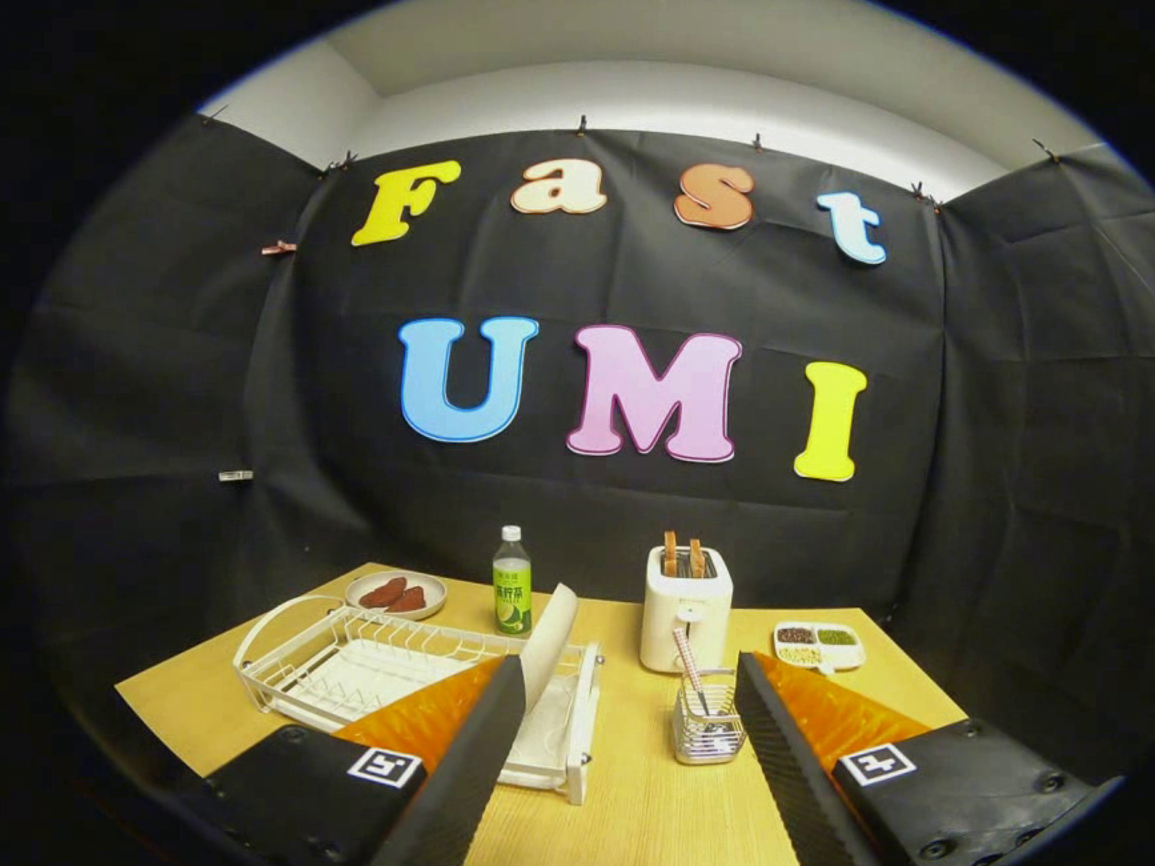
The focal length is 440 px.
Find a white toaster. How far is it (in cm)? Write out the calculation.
Pixel: (689, 602)
Edges: (644, 607), (729, 613)
Apparent size = √((729 − 644)² + (613 − 607)²) = 85 px
True size ≈ 11.6 cm
Depth = focal length × true size ÷ apparent size = 440 × 11.6 ÷ 85 = 60.0 cm
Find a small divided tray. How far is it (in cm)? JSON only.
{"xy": [819, 645], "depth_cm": 63.4}
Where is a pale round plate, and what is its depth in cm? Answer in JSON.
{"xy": [369, 582], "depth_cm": 73.8}
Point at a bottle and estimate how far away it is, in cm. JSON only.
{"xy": [512, 565], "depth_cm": 63.4}
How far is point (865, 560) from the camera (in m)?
0.962
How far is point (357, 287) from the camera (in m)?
0.794
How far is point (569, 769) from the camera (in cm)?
28.7
